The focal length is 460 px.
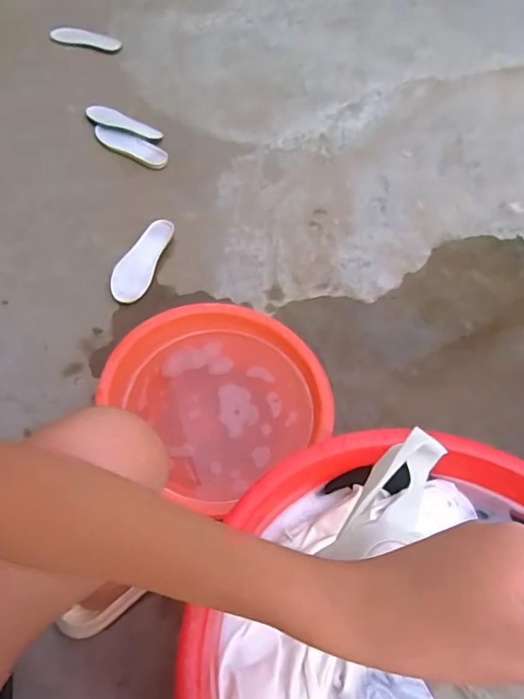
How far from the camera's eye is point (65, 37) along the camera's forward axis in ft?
4.78

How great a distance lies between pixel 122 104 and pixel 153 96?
92 millimetres

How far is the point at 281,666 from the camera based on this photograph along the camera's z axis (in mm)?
515

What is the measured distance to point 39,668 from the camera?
1.817 ft

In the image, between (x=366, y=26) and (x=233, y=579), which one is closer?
(x=233, y=579)

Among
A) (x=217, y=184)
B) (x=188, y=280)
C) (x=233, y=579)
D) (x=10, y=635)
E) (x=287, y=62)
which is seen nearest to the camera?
(x=233, y=579)

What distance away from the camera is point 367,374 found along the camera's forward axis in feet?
3.03

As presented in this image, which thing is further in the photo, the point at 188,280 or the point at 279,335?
the point at 188,280

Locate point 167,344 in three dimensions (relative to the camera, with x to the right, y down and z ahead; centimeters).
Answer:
(-16.9, -0.5, 78.0)

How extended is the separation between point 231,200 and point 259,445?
2.116 feet

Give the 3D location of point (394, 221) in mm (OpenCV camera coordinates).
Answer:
(282, -281, 1145)

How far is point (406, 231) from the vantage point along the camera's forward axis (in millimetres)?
1128

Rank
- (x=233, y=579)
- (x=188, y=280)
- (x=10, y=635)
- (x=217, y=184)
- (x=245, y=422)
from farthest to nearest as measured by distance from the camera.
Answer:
1. (x=217, y=184)
2. (x=188, y=280)
3. (x=245, y=422)
4. (x=10, y=635)
5. (x=233, y=579)

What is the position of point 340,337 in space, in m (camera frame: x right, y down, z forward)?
(0.143, -0.017, 0.954)

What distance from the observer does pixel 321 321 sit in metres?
0.96

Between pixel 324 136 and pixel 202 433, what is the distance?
0.91 meters

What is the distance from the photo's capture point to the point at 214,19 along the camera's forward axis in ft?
5.00

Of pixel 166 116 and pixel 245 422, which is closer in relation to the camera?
pixel 245 422

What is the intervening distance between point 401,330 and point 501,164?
23.21 inches

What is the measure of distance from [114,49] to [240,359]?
1.23 metres

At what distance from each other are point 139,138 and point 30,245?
1.307 feet

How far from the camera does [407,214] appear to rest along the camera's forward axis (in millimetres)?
1156

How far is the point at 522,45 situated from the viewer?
1.56 metres
